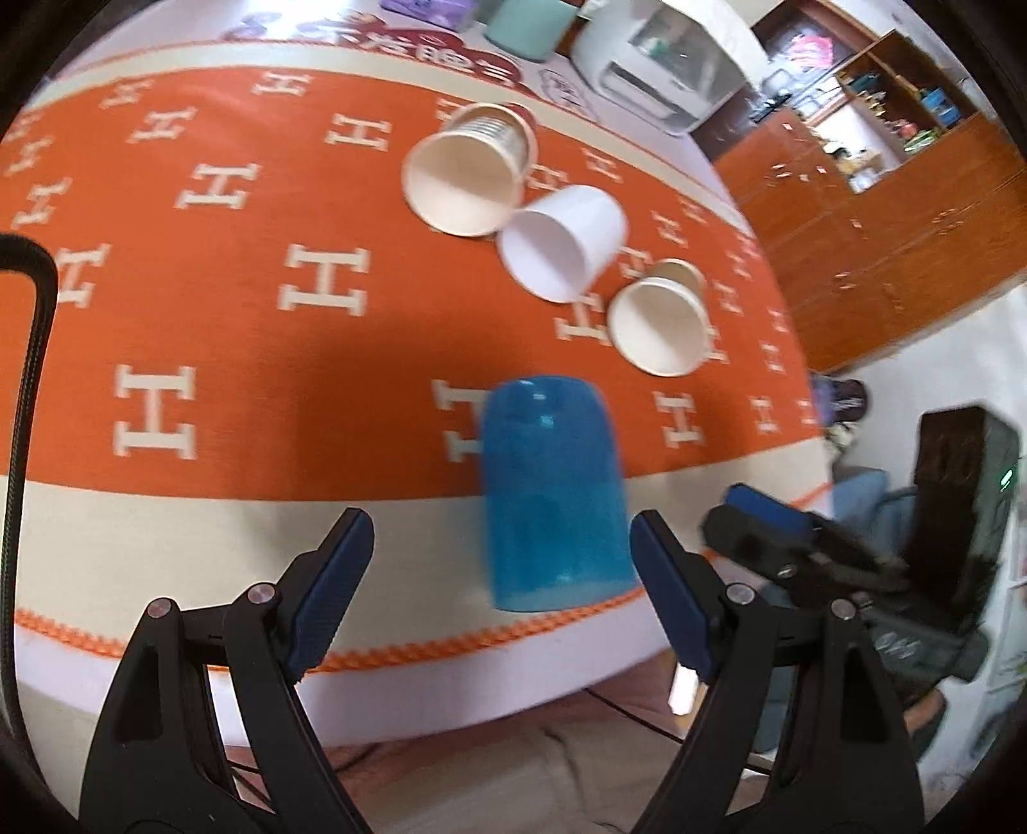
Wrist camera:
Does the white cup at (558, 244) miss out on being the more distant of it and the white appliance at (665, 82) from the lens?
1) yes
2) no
1
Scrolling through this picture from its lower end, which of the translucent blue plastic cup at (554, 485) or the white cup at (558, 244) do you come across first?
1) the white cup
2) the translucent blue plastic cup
2
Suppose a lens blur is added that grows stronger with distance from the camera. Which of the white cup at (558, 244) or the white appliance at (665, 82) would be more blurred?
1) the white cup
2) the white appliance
2
